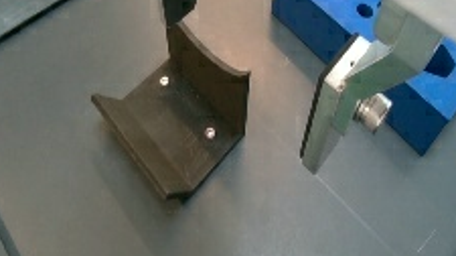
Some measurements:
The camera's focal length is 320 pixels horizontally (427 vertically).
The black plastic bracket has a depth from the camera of 347mm.
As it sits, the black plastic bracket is 60mm tall.
